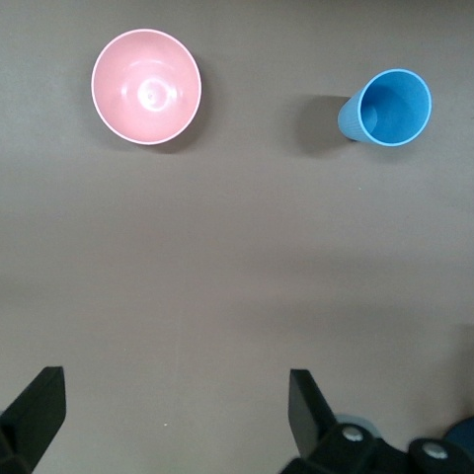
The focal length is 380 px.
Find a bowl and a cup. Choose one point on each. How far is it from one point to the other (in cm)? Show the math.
Bowl: pixel (145, 76), depth ≈ 50.2 cm
Cup: pixel (388, 113), depth ≈ 49.7 cm
Offset across the image ≈ 32.2 cm
Depth offset = 50.2 - 49.7 = 0.5 cm
Straight-line distance = √(offset across the image² + depth offset²) = √(32.2² + 0.5²) = 32.2 cm
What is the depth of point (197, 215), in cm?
55.3
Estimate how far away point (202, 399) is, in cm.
61.0
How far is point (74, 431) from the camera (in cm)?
62.2
